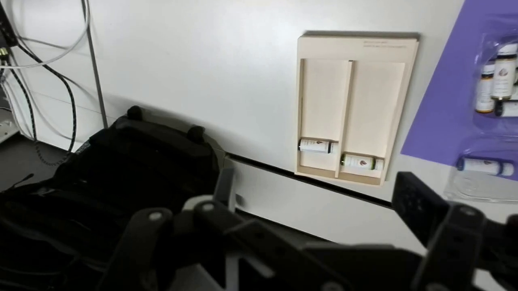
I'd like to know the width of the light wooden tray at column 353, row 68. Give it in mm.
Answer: 185 mm
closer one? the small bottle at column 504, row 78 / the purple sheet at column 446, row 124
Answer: the small bottle
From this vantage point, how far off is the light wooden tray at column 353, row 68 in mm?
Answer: 515 mm
